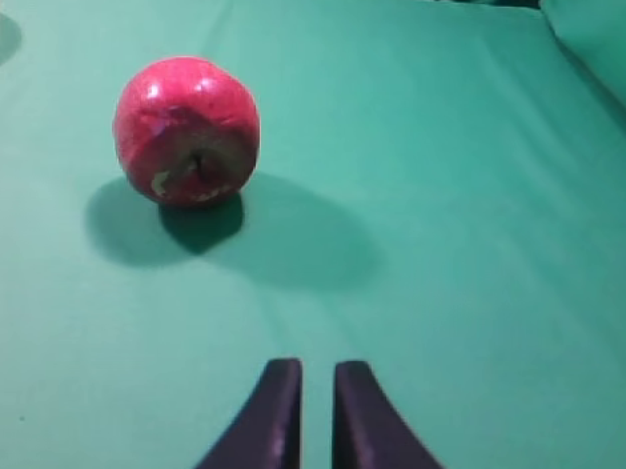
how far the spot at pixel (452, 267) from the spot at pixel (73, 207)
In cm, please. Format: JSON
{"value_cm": 20.9}
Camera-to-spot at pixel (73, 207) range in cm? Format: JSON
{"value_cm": 36.4}
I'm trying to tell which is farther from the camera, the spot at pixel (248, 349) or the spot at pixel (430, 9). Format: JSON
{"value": "spot at pixel (430, 9)"}
